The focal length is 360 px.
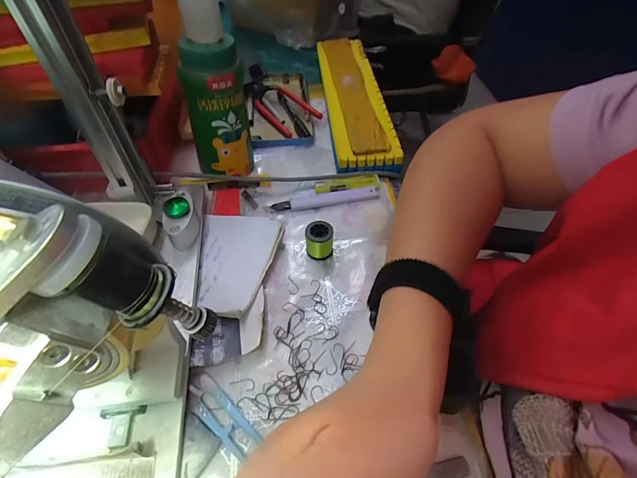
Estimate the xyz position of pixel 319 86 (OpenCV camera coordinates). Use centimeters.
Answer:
(0.2, -24.4, 56.9)

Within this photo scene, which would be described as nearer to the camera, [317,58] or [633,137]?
[633,137]

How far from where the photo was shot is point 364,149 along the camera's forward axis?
428 millimetres

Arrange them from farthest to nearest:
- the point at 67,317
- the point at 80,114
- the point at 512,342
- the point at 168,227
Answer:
1. the point at 168,227
2. the point at 80,114
3. the point at 512,342
4. the point at 67,317

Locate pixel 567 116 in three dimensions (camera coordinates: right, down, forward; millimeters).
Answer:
(163, -80, 233)

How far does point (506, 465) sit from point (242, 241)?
0.914 feet

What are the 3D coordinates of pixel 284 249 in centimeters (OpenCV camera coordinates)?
(-3.5, 1.1, 36.9)

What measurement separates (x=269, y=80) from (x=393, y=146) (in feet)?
0.845

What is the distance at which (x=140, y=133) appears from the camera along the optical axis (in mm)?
356

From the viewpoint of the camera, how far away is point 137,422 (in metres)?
0.242

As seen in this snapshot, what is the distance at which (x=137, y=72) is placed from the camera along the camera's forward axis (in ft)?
1.052

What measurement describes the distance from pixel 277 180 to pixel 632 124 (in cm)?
31.7

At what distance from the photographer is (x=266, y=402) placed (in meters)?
0.273

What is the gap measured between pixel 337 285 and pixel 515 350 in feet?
0.509

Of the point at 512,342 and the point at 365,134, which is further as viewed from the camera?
the point at 365,134

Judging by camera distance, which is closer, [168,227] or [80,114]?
[80,114]

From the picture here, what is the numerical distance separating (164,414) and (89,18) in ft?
1.064

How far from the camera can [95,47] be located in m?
0.314

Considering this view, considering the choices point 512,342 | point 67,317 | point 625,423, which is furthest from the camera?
point 512,342

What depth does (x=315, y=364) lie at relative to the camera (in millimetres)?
290

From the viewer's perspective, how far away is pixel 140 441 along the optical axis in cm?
23.5

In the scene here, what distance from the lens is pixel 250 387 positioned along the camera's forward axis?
279mm

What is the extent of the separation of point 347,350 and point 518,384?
127 mm
